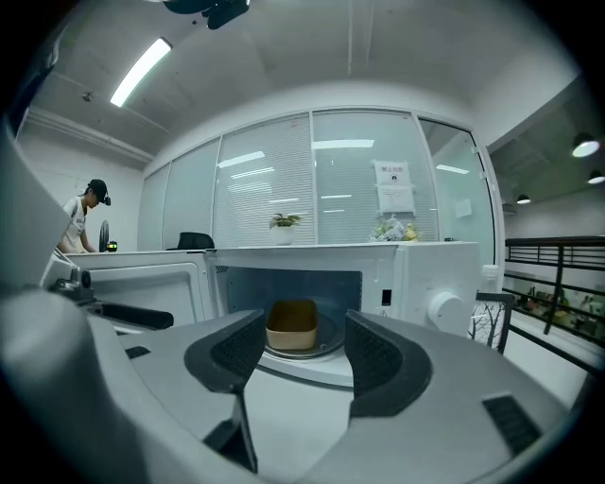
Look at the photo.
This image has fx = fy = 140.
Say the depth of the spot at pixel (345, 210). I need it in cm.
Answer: Approximately 110.2 cm.
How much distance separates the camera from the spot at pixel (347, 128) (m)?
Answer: Approximately 1.105 m.
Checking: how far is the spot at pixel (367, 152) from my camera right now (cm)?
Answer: Approximately 107.0 cm.
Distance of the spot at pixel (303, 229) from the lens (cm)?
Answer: Approximately 116.0 cm.
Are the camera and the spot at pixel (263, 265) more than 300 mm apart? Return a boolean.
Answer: False
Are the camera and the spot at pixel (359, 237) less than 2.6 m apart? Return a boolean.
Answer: True
